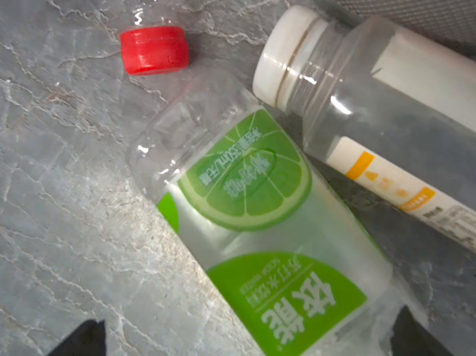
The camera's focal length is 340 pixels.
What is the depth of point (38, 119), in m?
0.199
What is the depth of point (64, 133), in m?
0.196
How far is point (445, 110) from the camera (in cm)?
11.2
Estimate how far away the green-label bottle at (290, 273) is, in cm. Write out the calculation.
True size ≈ 5.5 cm
Edge pixels: (236, 314), (359, 222)
Size in pixels = √((359 - 236)² + (314 - 222)²) = 154 px
Depth = focal length · true size / size in pixels = 340 · 5.5 / 154 = 12.1 cm
